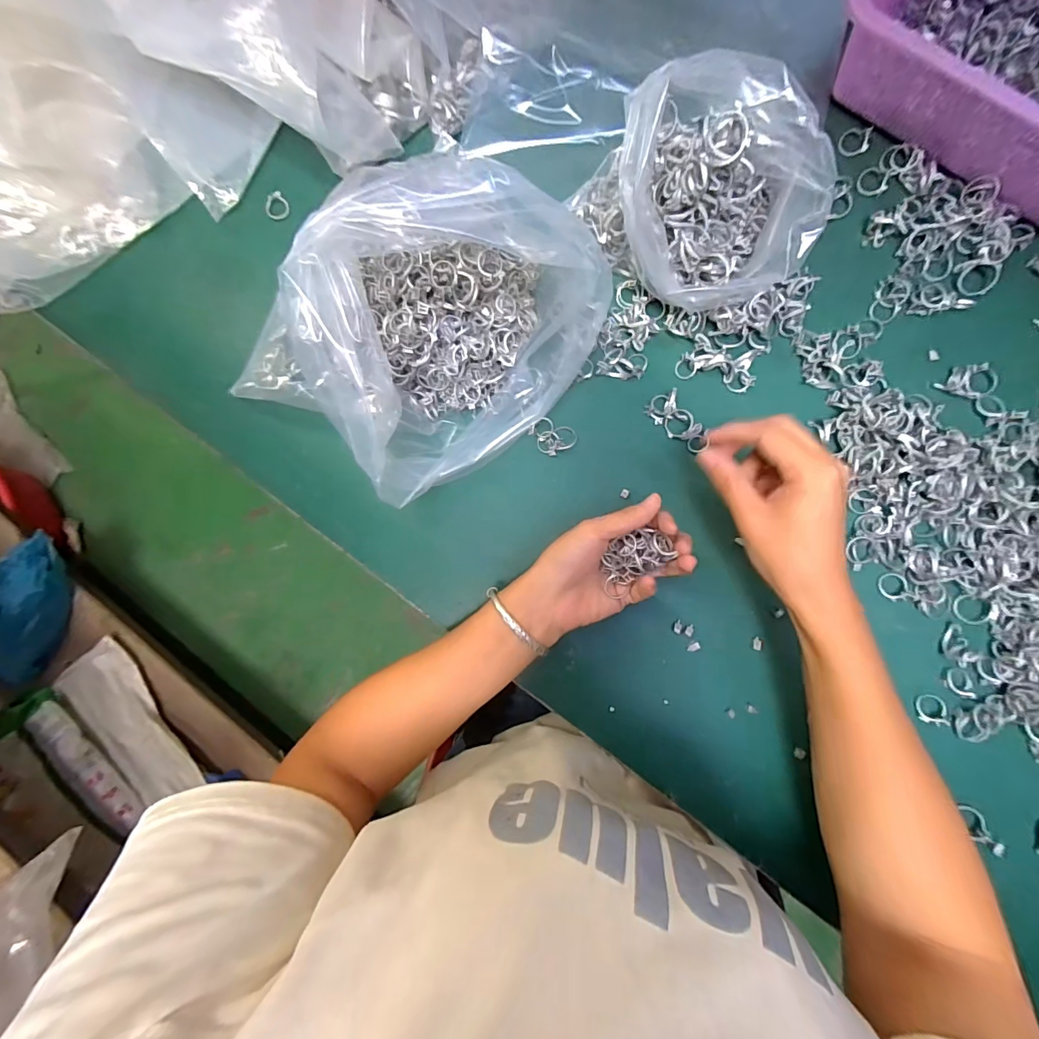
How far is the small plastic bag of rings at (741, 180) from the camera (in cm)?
33.9
